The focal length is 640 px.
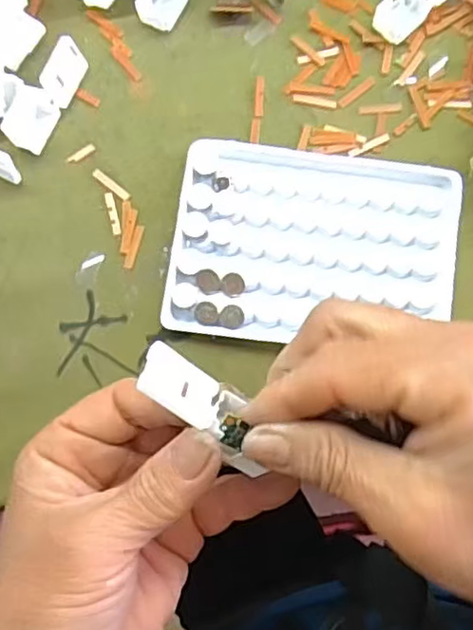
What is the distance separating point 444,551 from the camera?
0.563 feet

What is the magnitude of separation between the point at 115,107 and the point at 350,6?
130mm

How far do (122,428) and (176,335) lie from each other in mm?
71

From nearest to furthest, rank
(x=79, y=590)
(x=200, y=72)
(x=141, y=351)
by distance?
(x=79, y=590) → (x=141, y=351) → (x=200, y=72)

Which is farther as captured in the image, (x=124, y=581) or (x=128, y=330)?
(x=128, y=330)

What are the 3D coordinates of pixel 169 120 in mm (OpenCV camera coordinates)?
(-33, -95, 325)

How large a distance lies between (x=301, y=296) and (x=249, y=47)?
13.2 centimetres

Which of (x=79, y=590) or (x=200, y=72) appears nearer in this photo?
(x=79, y=590)

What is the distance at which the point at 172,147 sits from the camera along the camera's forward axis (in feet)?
1.055

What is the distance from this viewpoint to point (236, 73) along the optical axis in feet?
1.082

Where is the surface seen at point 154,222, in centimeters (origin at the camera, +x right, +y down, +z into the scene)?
(-3.9, -4.4, 31.1)

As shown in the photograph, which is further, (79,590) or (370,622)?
(370,622)

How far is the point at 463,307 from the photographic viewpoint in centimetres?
29.6

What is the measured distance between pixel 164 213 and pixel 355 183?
9.3 centimetres

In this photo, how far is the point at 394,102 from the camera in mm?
325

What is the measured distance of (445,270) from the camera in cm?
30.0

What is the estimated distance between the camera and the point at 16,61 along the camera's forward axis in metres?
0.324

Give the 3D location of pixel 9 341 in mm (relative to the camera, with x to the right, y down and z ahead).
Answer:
(-105, 12, 299)

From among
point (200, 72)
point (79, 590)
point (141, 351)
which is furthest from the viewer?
point (200, 72)

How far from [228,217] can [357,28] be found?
12.1cm

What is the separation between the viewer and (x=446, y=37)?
33.2 cm

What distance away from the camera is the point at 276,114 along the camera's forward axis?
324 mm

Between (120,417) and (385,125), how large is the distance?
196mm
